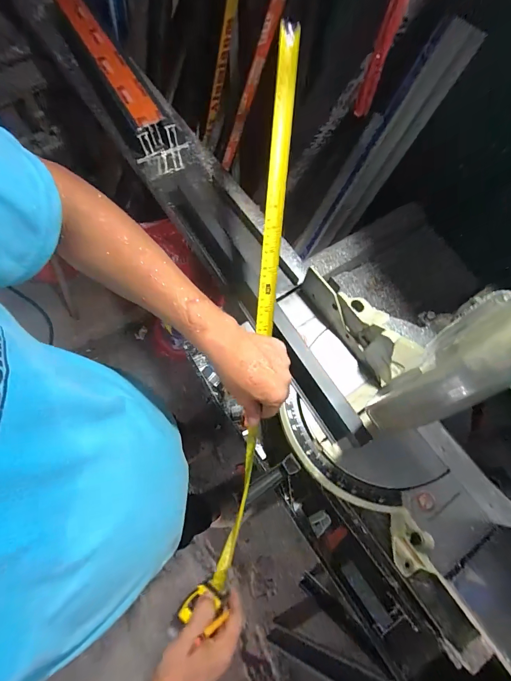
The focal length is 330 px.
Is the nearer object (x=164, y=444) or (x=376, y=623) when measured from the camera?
(x=164, y=444)

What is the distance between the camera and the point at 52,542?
0.779 feet

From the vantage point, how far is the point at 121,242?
1.106 ft

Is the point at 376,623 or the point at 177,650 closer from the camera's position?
the point at 177,650

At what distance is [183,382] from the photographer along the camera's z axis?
1.487m

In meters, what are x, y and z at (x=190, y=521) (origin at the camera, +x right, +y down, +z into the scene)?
(-0.232, 0.644, 1.180)

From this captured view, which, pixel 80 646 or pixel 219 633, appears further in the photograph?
pixel 219 633

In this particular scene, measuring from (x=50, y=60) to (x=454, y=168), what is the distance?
40.90 inches

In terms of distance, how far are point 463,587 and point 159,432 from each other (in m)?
0.704

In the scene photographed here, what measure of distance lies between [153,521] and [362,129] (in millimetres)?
800

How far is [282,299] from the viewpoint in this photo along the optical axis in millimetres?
588

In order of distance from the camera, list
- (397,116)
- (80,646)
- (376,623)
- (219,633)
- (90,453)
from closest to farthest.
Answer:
(90,453)
(80,646)
(219,633)
(376,623)
(397,116)

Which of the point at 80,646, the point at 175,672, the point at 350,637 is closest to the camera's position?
the point at 80,646

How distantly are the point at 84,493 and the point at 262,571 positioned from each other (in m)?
1.196

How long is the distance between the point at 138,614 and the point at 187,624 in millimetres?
1045

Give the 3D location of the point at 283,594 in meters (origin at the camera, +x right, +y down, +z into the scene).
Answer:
(0.098, 0.899, 1.177)

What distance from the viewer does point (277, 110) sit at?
0.407 meters

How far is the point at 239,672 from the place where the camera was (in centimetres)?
109.5

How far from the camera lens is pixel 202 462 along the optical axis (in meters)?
1.292

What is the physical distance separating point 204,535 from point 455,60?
4.946ft

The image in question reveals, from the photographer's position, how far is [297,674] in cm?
109.8

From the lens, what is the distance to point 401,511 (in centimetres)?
48.0

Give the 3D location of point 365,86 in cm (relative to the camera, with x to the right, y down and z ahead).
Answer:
(12.5, -28.9, 37.8)
